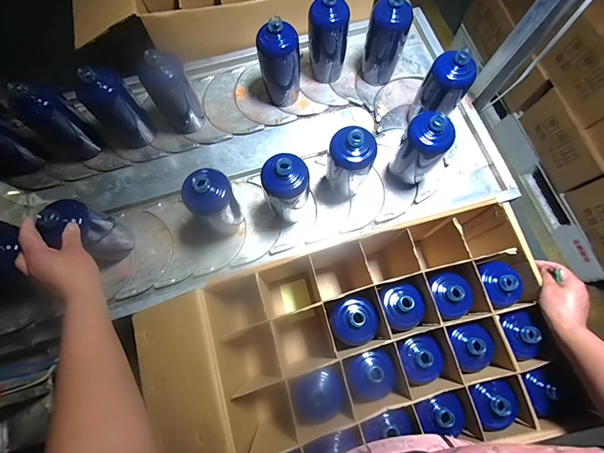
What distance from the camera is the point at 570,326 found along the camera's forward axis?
18.13 inches

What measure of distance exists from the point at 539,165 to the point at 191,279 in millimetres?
1469

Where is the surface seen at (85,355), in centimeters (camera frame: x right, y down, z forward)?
(-22.5, 13.4, 32.9)

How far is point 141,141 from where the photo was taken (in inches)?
27.52

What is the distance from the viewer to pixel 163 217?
667 millimetres

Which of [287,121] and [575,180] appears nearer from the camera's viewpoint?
[287,121]

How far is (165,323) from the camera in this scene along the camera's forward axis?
0.545 m

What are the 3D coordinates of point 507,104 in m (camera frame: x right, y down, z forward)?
(0.904, -0.535, 1.394)

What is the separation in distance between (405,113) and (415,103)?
0.096 ft

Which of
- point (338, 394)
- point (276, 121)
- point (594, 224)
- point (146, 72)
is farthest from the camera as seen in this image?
point (594, 224)

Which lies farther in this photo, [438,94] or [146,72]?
[438,94]

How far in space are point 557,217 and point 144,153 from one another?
1578 millimetres

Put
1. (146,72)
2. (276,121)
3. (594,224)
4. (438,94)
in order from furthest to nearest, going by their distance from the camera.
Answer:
(594,224), (276,121), (438,94), (146,72)

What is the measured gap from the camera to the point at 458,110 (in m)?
0.750

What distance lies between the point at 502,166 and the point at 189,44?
75.6cm

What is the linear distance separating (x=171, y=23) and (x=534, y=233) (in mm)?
1569

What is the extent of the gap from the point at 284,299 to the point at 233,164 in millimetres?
313

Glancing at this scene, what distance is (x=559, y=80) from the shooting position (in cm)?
117.6

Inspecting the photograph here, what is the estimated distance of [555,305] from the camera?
486mm

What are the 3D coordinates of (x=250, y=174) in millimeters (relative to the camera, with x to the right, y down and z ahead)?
(-112, -113, 684)

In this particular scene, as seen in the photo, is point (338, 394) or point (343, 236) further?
point (343, 236)

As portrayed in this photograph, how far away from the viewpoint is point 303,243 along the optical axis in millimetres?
648

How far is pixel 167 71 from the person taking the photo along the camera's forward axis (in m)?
0.583
